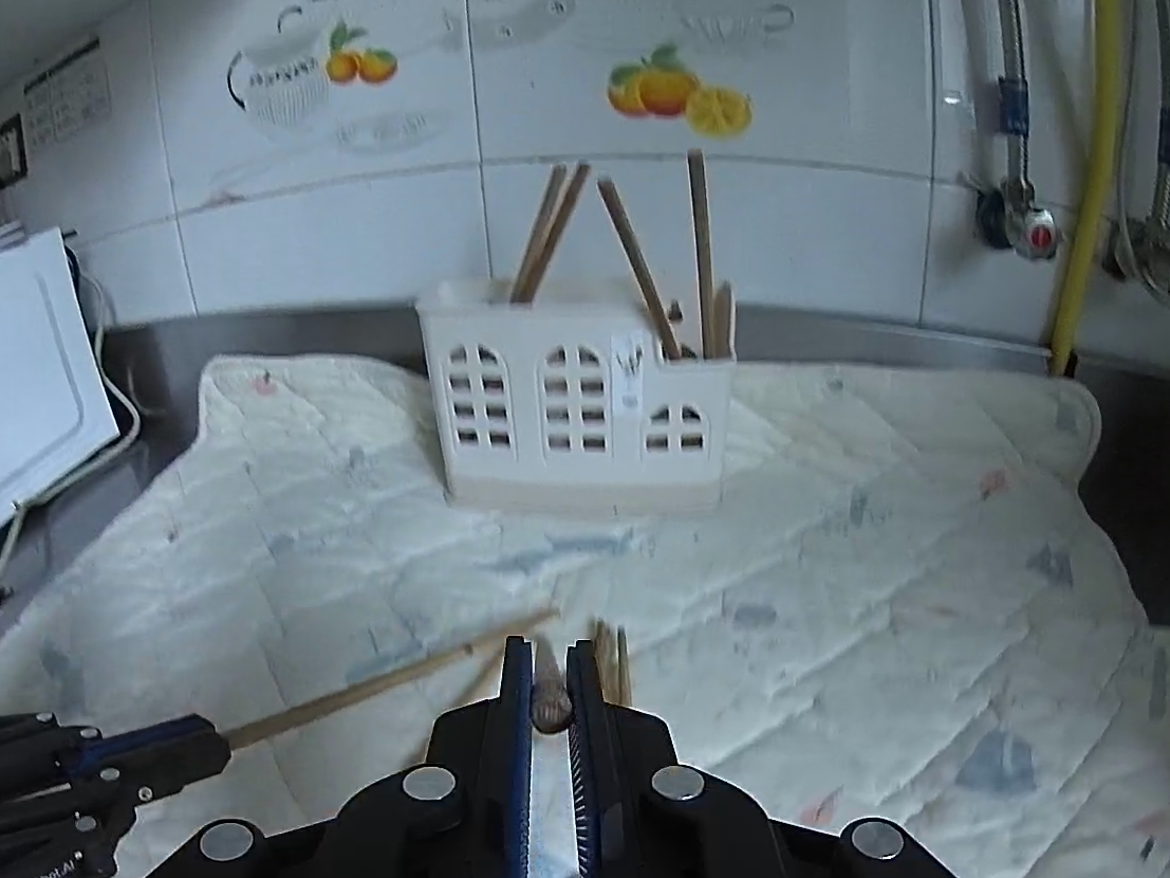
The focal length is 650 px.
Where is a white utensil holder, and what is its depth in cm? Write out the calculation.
Location: (562, 408)
Endpoints: (432, 398), (729, 398)
Apparent span = 729 - 432 = 297 px
Actual span ~ 18.8 cm
Depth = focal length * actual span / apparent span = 650 * 18.8 / 297 = 41.1 cm
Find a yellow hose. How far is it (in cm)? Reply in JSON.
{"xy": [1079, 270], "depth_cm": 33.0}
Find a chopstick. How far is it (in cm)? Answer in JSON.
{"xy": [574, 188], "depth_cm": 31.1}
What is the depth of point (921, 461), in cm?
42.6
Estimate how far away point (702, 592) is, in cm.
35.7
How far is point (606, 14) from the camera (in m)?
0.36
